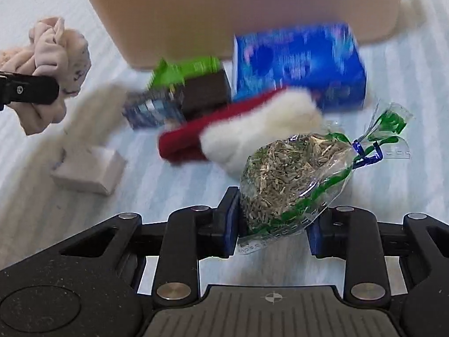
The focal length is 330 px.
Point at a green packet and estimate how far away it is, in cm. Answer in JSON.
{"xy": [168, 73], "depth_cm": 27.5}
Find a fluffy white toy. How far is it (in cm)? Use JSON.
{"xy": [291, 113], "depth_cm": 18.6}
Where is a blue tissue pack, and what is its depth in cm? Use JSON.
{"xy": [317, 57], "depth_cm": 22.9}
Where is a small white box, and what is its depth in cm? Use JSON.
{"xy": [85, 169], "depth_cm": 21.7}
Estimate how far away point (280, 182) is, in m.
0.116
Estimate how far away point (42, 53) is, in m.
0.184
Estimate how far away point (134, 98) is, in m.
0.248
